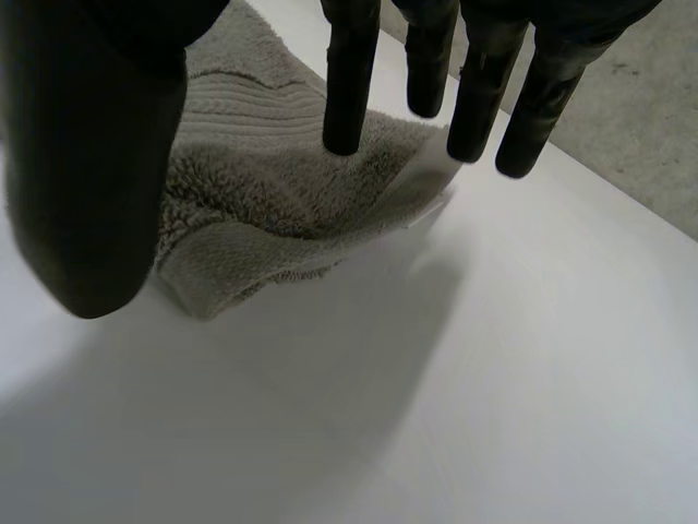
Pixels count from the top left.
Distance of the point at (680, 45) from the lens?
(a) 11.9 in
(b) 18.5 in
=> b
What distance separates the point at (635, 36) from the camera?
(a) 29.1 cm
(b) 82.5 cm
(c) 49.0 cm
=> c
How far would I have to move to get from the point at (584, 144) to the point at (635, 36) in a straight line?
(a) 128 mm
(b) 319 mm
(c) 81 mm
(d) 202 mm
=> a
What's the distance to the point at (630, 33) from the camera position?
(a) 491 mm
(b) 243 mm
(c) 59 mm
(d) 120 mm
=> a
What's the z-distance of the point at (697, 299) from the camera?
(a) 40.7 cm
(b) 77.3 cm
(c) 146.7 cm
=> a
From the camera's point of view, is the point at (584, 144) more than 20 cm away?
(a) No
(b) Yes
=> b
